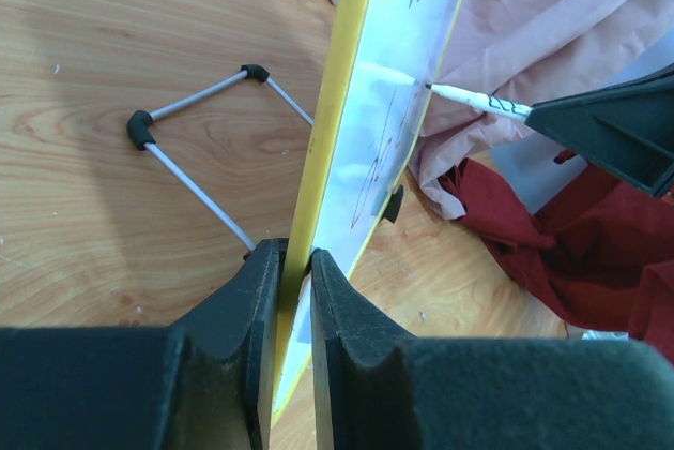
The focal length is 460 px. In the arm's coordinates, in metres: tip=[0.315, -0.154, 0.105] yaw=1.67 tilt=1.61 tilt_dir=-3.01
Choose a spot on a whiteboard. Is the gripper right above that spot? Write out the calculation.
Whiteboard: pixel (369, 42)
Where the gripper would land: (294, 255)
Error right in the picture ≈ -0.028 m, after correcting for the viewing angle (in raw pixels, the point is right of the landing spot)
Error up in the picture ≈ 0.017 m
Picture right, in the arm's axes = (cos(yaw), sin(yaw)) = (cos(1.67), sin(1.67)) = (-0.099, 0.995)
Picture up, in the arm's axes = (-sin(yaw), cos(yaw)) = (-0.995, -0.099)
Move = error right × picture right + error up × picture up = -0.028 × (-0.099, 0.995) + 0.017 × (-0.995, -0.099) = (-0.014, -0.030) m
Target = tip + move = (0.315, -0.154) + (-0.014, -0.030) = (0.301, -0.184) m
Distance to move = √((-0.014)² + (-0.030)²) = 0.033 m
Lined up (within 0.02 m)? 0.033 ≥ 0.02, so no
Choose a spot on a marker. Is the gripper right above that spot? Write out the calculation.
Marker: pixel (488, 104)
Where the gripper would land: (294, 255)
Error right in the picture ≈ 0.125 m
Error up in the picture ≈ 0.156 m
Picture right, in the arm's axes = (cos(yaw), sin(yaw)) = (cos(1.67), sin(1.67)) = (-0.099, 0.995)
Picture up, in the arm's axes = (-sin(yaw), cos(yaw)) = (-0.995, -0.099)
Move = error right × picture right + error up × picture up = 0.125 × (-0.099, 0.995) + 0.156 × (-0.995, -0.099) = (-0.168, 0.109) m
Target = tip + move = (0.315, -0.154) + (-0.168, 0.109) = (0.147, -0.045) m
Distance to move = √((-0.168)² + 0.109²) = 0.200 m
Lined up (within 0.02 m)? 0.200 ≥ 0.02, so no
